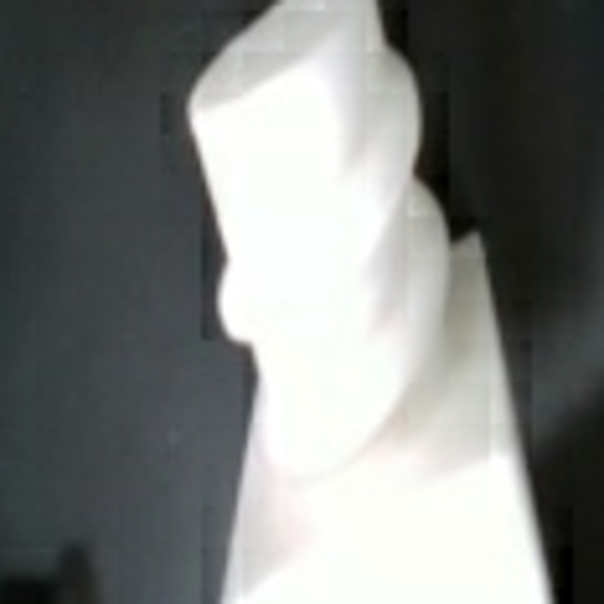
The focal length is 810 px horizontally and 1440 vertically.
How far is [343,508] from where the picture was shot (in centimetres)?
8.4

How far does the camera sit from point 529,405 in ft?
0.358

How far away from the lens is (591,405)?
108 mm

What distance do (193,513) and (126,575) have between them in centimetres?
1.2

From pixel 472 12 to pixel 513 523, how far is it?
3.6 centimetres

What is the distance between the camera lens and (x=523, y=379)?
0.355ft

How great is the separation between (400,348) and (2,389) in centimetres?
6.1

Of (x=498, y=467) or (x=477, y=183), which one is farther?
(x=477, y=183)

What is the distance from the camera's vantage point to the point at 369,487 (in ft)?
0.273

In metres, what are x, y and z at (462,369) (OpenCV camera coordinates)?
(0.017, 0.004, 0.088)

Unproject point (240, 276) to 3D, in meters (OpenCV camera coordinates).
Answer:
(-0.006, -0.001, 0.083)

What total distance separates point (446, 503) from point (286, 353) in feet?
0.061

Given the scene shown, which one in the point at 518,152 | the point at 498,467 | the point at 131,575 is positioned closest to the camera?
the point at 498,467

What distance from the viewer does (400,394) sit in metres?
0.086

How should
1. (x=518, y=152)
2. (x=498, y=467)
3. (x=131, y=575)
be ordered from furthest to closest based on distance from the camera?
1. (x=131, y=575)
2. (x=518, y=152)
3. (x=498, y=467)

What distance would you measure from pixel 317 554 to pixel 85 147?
0.149 ft

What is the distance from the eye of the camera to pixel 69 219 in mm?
109

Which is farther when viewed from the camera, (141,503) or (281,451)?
(141,503)

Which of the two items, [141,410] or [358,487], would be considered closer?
[358,487]

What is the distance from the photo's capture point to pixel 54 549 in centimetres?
12.2

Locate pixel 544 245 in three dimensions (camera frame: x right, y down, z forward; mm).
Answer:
(31, -4, 103)

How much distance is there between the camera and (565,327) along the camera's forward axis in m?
0.106
